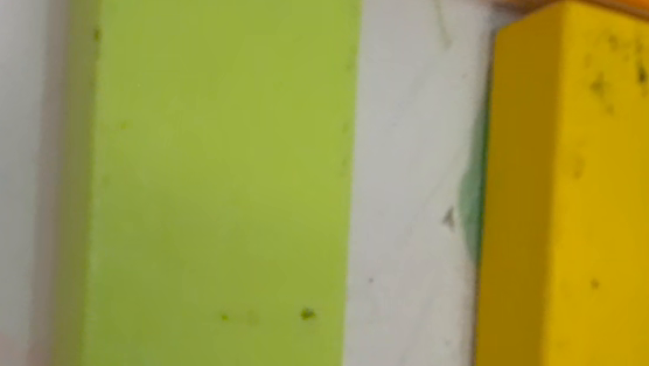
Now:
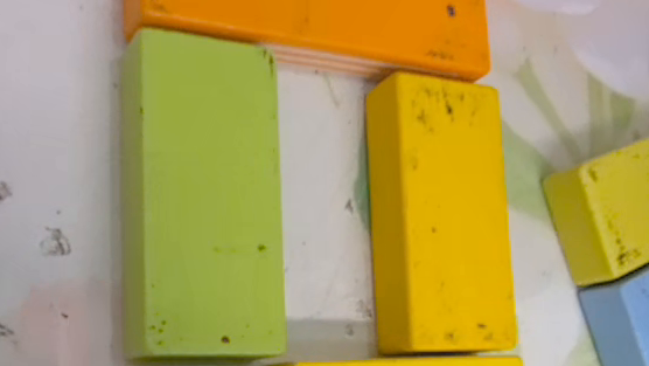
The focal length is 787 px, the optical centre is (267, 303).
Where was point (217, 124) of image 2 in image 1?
[248, 72]
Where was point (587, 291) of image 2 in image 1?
out of view
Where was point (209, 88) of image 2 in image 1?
out of view
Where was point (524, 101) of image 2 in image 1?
out of view
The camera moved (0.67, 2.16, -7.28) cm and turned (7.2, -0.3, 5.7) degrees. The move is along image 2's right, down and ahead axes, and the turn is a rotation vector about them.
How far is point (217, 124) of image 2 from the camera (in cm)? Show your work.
Match in image 1: (248, 72)
Lens distortion: small, but non-square pixels can throw off triangulation
Depth by eye ≈ 15.8 cm
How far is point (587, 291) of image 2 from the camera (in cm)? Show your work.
Match in image 1: out of view, so can't triangulate
Depth by eye ≈ 21.0 cm
